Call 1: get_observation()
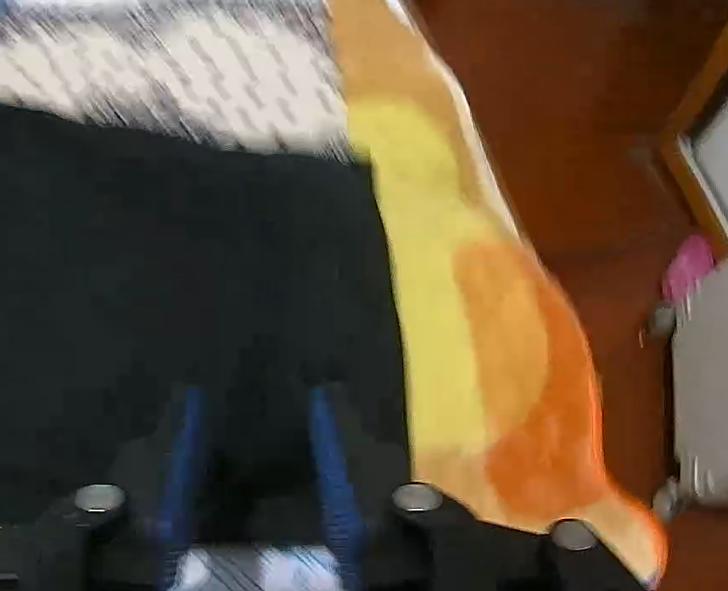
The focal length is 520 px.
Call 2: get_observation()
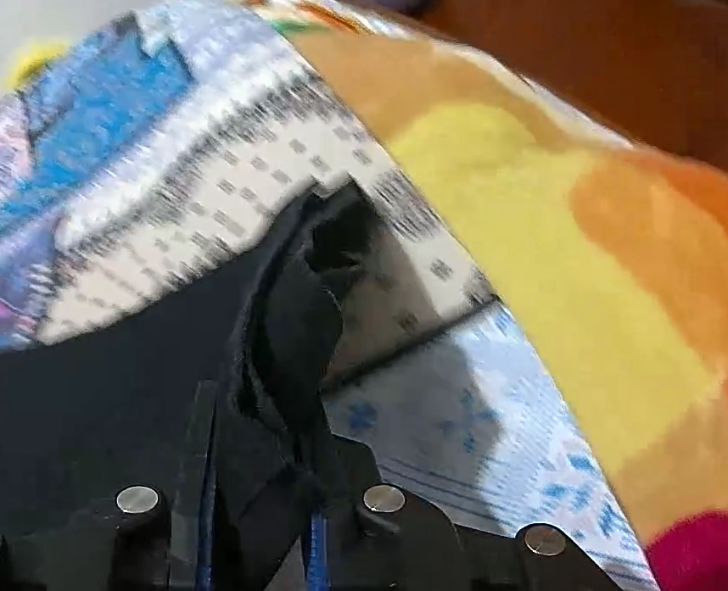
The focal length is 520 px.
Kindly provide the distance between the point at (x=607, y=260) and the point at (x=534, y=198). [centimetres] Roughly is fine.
4 cm
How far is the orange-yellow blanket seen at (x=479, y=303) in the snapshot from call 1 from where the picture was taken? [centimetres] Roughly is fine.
25 cm
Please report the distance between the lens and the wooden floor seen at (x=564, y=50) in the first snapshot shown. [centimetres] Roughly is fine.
135 cm
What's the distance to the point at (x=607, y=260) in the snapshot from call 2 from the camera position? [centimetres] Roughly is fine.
18 cm
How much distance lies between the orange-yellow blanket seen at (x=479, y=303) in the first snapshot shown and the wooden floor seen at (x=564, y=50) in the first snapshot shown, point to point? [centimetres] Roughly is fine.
142 cm
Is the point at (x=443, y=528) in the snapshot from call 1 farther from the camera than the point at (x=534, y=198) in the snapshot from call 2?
no
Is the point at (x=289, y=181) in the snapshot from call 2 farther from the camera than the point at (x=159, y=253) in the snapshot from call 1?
yes
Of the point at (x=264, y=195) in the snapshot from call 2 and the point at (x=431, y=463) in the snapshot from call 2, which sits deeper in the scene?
the point at (x=264, y=195) in the snapshot from call 2
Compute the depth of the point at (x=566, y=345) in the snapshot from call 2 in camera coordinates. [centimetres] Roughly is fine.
17 cm
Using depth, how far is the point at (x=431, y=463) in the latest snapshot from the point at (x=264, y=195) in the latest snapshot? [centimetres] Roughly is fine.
18 cm
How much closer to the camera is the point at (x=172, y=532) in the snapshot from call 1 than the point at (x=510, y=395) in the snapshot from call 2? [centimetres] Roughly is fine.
10 cm
